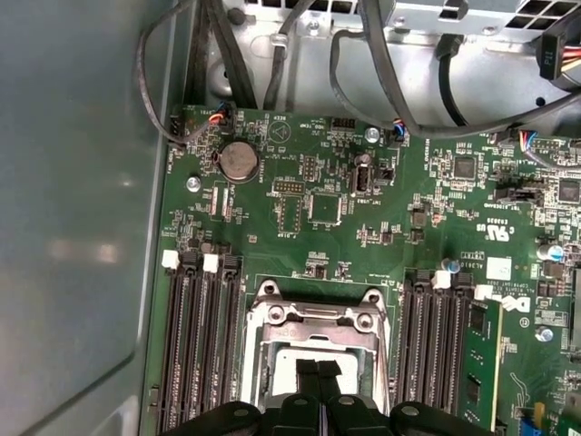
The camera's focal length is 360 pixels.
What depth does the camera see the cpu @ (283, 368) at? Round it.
18 cm

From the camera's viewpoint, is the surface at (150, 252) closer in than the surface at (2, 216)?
nope

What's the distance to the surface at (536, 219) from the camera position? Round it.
19 cm

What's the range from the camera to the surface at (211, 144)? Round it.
20 cm

